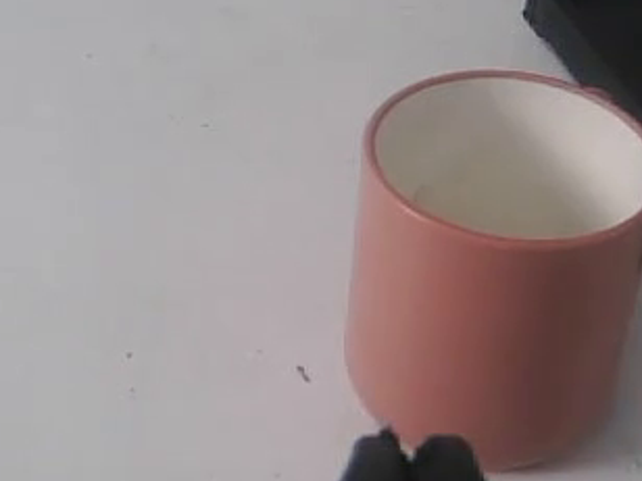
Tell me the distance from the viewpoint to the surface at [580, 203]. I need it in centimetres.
roughly 30.7cm

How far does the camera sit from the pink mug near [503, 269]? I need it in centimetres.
roughly 24.3cm

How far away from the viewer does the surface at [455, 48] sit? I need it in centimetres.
roughly 49.5cm

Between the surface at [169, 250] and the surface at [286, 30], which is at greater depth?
the surface at [286, 30]

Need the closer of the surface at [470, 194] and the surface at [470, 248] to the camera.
the surface at [470, 248]

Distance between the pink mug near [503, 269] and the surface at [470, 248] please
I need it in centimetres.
roughly 1.0cm

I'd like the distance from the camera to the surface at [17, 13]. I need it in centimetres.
roughly 51.0cm

